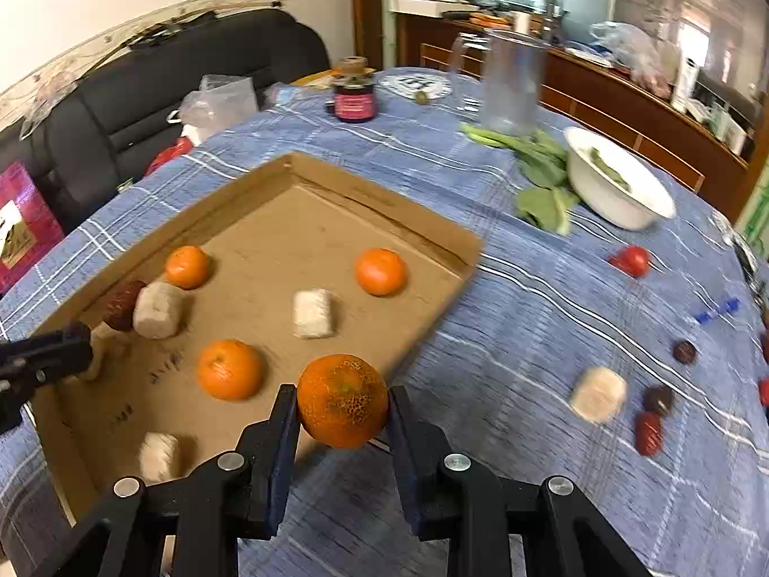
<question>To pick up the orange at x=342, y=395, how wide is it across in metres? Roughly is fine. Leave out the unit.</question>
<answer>0.03</answer>
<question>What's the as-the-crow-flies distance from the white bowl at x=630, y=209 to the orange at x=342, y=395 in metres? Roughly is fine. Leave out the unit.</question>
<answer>0.34</answer>
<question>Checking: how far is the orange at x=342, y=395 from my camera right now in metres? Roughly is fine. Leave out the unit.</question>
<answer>0.11</answer>
